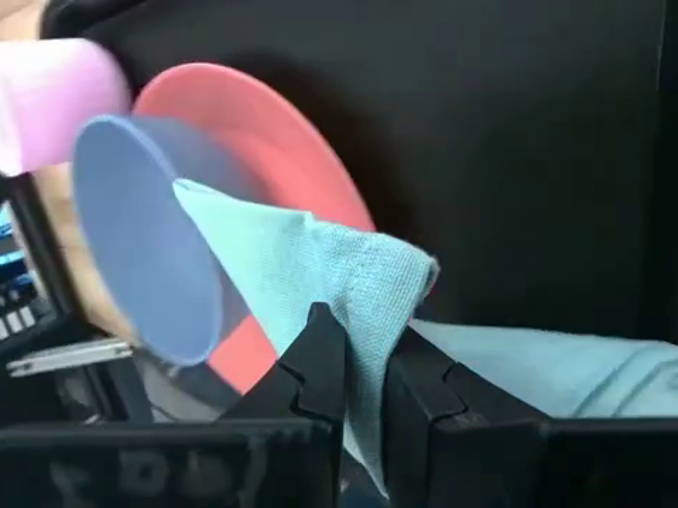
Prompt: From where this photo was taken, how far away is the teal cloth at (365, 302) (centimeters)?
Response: 9.0

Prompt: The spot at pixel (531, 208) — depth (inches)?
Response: 7.8

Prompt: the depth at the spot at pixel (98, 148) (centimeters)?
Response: 26.8

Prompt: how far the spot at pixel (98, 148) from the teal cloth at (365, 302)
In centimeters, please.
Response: 24.4

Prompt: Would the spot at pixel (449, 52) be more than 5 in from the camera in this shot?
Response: Yes

